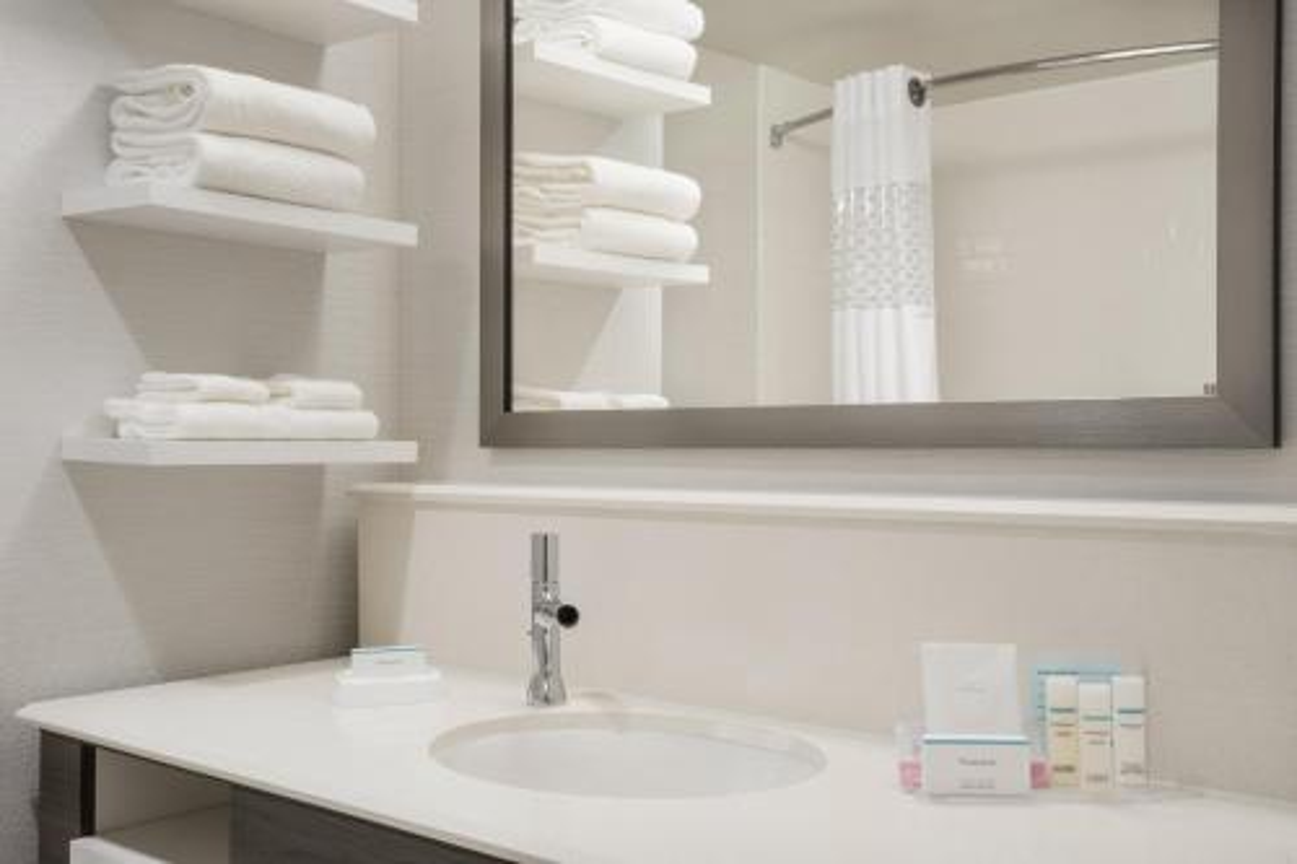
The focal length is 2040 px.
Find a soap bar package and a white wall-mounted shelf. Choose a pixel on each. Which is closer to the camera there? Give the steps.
Soap bar package: pixel (976, 766), depth ≈ 192.0 cm
White wall-mounted shelf: pixel (234, 219), depth ≈ 232.4 cm
Comparison: 192.0 < 232.4
Closer to the camera: soap bar package
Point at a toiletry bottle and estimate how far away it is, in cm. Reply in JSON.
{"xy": [1129, 730], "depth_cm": 194.1}
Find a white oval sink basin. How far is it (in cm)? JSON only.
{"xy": [629, 756], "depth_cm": 225.9}
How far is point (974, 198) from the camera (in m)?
2.126
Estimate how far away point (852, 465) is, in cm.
223.5
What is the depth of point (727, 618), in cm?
226.3
